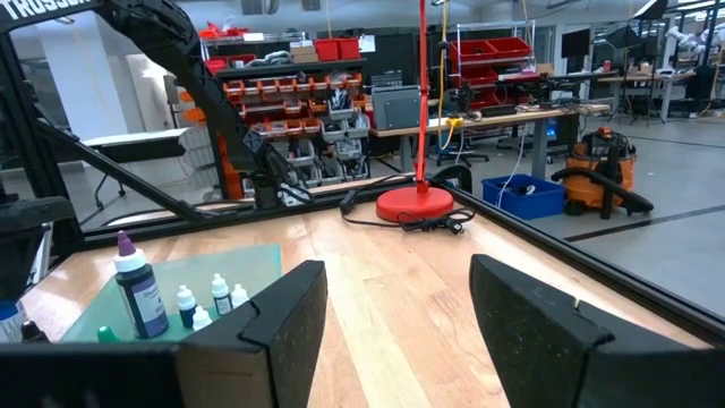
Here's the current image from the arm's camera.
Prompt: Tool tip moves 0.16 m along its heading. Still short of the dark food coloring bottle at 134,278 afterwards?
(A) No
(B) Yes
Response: B

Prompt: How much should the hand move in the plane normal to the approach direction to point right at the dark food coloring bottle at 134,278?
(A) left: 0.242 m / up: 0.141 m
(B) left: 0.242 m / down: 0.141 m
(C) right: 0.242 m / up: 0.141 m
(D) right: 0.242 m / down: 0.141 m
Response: B

